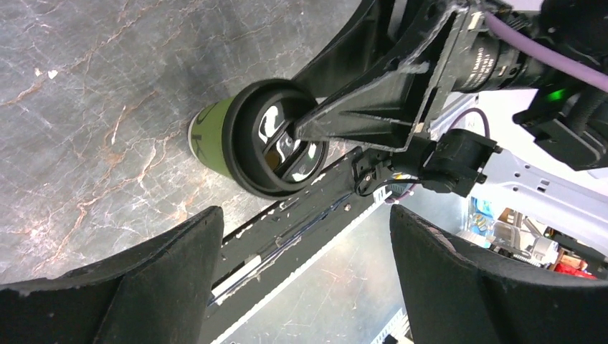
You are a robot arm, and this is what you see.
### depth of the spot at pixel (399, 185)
Roughly 0.561 m from the viewpoint.

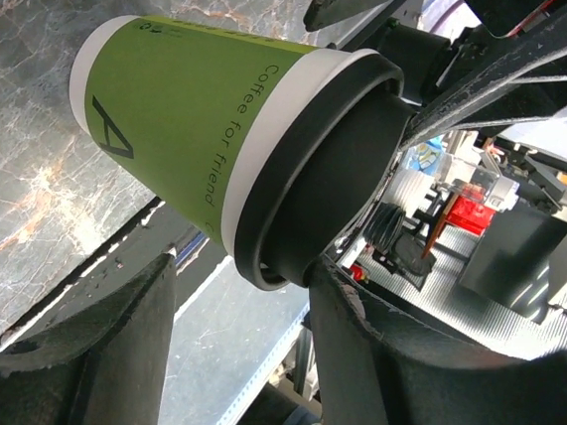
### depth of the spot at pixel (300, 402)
Roughly 1.175 m from the viewpoint.

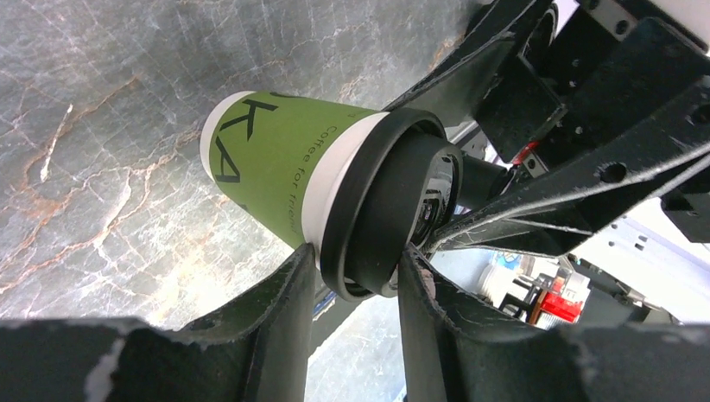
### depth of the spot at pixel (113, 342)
Roughly 0.032 m from the viewpoint.

